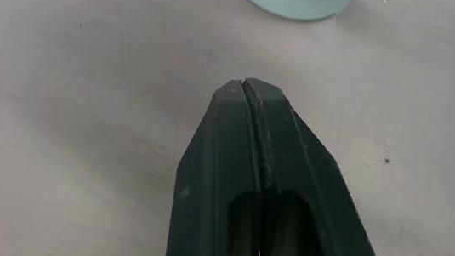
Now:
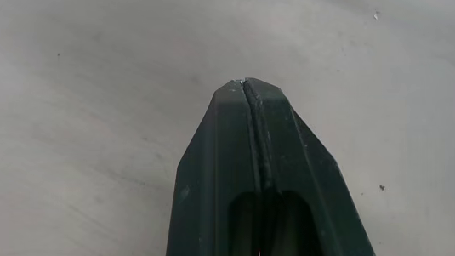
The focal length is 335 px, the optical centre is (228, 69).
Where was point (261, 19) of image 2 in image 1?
[281, 52]
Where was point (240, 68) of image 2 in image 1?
hidden
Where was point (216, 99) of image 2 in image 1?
on the gripper
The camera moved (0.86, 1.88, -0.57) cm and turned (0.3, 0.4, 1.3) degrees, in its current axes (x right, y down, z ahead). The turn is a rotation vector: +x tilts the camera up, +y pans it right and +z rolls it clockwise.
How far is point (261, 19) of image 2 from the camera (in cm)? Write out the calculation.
Same point in image 1: (281, 52)
Lens distortion: small
Corrected for the turn = (281, 52) rotated by (-0.3, -0.4, -1.3) degrees = (278, 53)
Shift in y = 53 - 19 = 34 px
Pixels from centre = 53 - 69 = -16 px
Depth = (focal length * move down - pixels from centre * move ahead) / shift = (335 * 1.88 - (-16) * (-0.57)) / 34 = (629.8 - 9.12) / 34 = 620.68 / 34 = 18.3 cm
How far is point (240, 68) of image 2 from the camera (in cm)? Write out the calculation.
Same point in image 1: hidden, so can't triangulate
Depth ~ 16.6 cm
